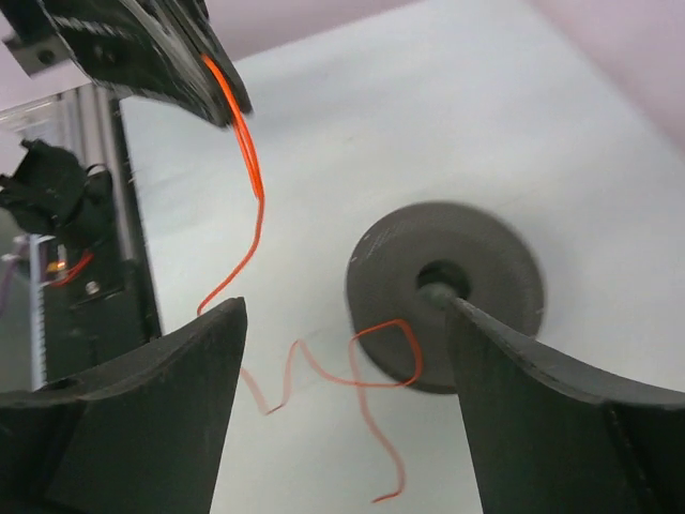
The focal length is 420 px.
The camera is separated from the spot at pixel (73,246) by 20.9 in.
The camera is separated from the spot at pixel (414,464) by 16.2 in.
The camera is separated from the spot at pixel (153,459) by 3.2 in.
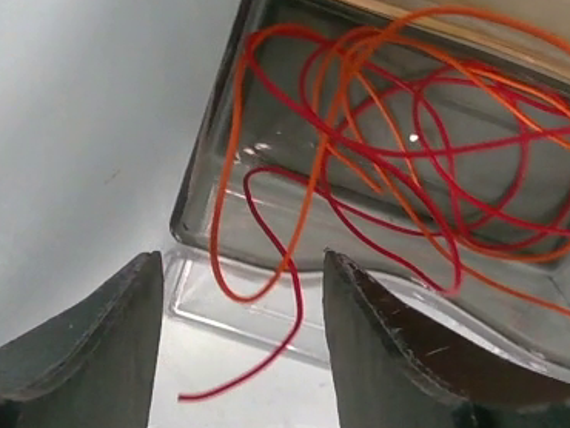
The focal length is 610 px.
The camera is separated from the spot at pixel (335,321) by 4.9 in.
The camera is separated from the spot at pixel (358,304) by 4.2 in.
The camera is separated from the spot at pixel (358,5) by 6.1 in.
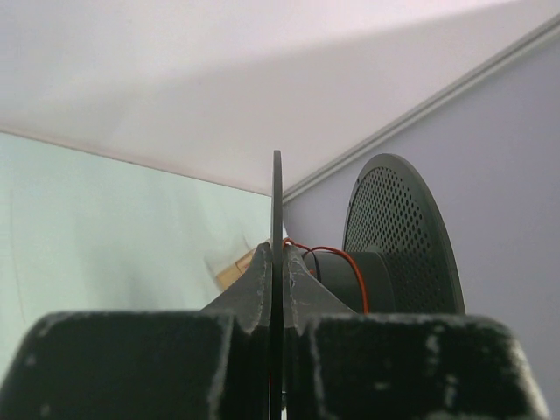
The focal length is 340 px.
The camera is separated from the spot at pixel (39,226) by 18.5 in.
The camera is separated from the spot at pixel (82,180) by 22.0 in.
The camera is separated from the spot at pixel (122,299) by 20.3 in.
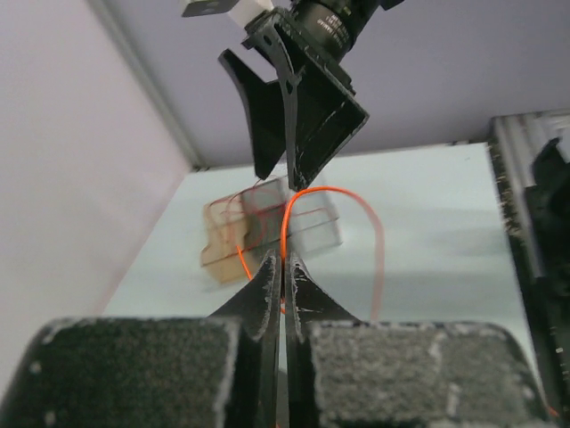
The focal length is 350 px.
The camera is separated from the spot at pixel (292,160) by 10.6 in.
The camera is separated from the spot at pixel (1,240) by 20.8 in.
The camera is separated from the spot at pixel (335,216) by 25.7 in.
